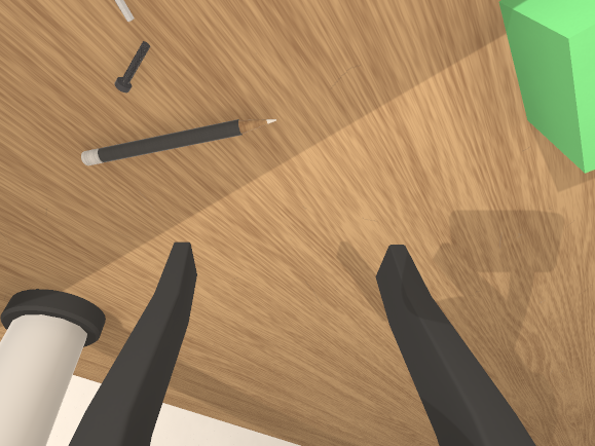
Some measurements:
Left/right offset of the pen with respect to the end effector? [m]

Left: 0.06 m.

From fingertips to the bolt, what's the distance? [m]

0.12 m.

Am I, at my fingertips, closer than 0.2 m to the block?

Yes.

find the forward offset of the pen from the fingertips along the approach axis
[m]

0.09 m.

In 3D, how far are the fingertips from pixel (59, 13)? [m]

0.15 m.

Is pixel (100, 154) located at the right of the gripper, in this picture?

No.

